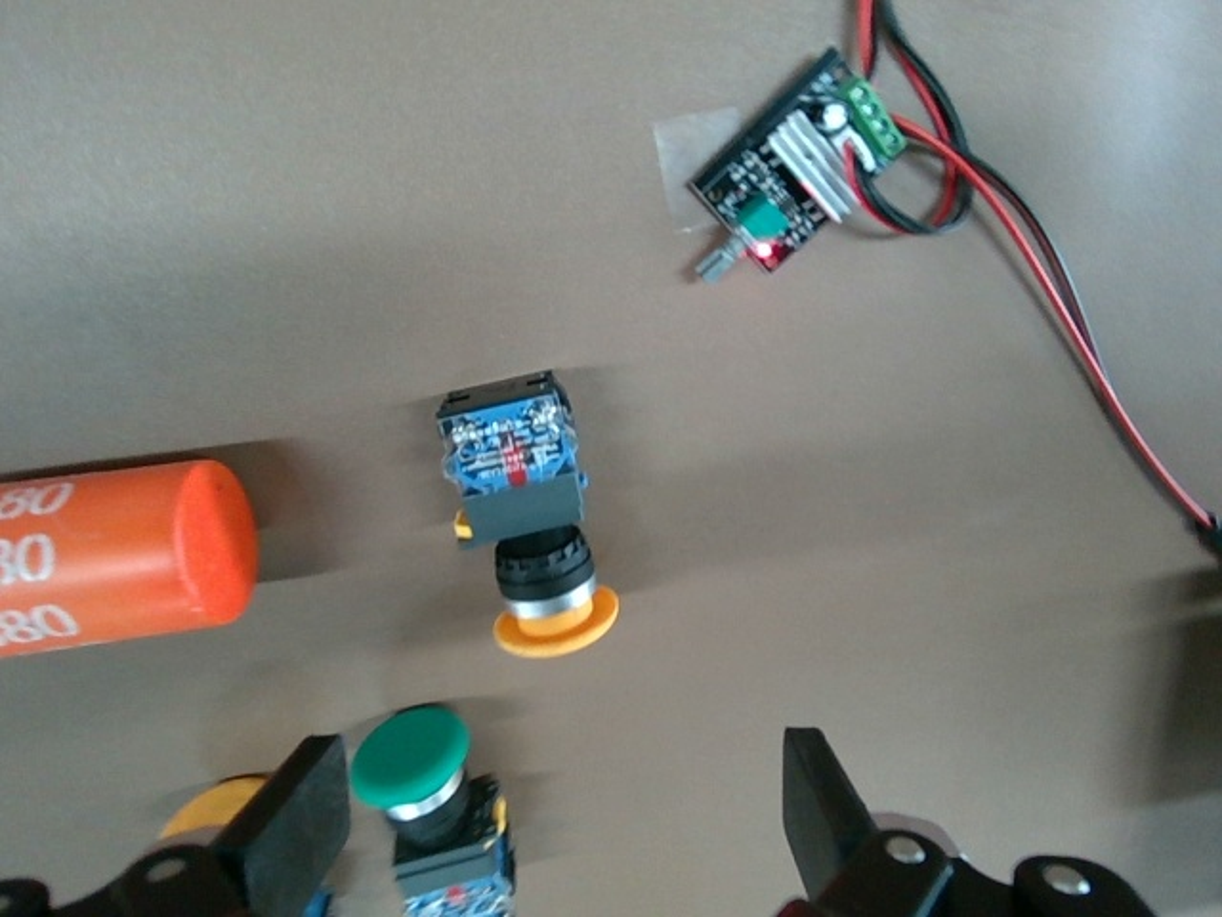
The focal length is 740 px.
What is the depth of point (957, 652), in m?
0.275
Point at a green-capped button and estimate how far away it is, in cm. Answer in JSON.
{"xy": [413, 753], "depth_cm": 24.0}
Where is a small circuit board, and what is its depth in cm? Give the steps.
Position in the image: (774, 186)
Endpoints: (696, 271), (873, 94)
Apparent span = sqrt((873 - 696)**2 + (271 - 94)**2) = 250 px
Actual span ~ 6.3 cm
Distance from the camera = focal length * actual span / apparent span = 740 * 6.3 / 250 = 18.6 cm
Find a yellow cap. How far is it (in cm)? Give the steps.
Position in the image: (537, 639)
Endpoints: (499, 643), (617, 611)
Apparent span = sqrt((617 - 499)**2 + (643 - 611)**2) = 122 px
Actual span ~ 3.6 cm
Distance from the camera = focal length * actual span / apparent span = 740 * 3.6 / 122 = 21.8 cm
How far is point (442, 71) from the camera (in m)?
0.188
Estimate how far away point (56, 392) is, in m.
0.205
